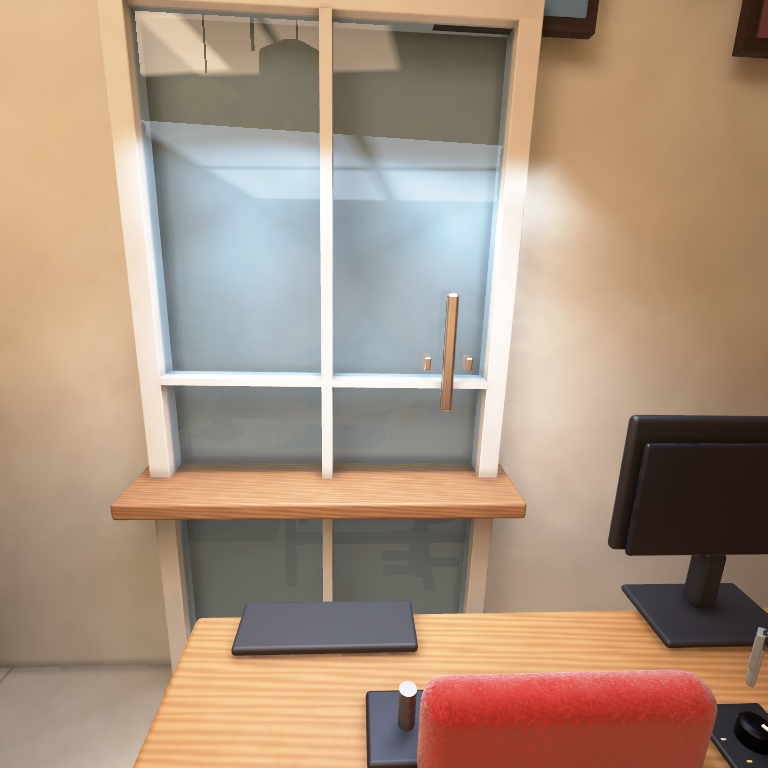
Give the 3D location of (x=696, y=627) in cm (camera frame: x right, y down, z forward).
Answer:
(65.1, 50.7, 99.5)

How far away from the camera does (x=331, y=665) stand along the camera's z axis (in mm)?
900

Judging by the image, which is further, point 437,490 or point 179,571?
point 179,571

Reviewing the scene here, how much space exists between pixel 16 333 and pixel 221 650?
1137 mm

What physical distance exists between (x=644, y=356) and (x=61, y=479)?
6.343ft

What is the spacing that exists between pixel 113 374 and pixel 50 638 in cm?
103.7

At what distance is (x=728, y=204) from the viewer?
1433 millimetres

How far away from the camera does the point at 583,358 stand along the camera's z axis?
153.8cm

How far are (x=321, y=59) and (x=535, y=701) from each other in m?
1.363

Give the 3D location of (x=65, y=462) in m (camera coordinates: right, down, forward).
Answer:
(-1.024, 0.252, 1.536)

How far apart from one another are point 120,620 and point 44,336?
102.9 centimetres

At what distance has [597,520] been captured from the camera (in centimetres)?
170.4

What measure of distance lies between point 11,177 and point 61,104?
244mm

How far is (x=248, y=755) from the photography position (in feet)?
2.417

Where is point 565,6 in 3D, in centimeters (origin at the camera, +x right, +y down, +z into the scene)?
(45.0, -93.6, 118.4)

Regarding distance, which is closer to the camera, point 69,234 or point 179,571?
point 69,234

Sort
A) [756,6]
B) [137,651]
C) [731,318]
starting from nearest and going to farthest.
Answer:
[756,6] < [731,318] < [137,651]

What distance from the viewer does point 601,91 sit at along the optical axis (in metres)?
1.331

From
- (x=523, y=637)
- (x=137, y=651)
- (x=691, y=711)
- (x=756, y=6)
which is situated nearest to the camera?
(x=691, y=711)

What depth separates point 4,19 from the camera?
1211mm

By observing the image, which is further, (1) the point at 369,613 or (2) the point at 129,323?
(2) the point at 129,323

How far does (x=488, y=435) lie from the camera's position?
1.440 m

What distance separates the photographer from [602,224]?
142.8 cm
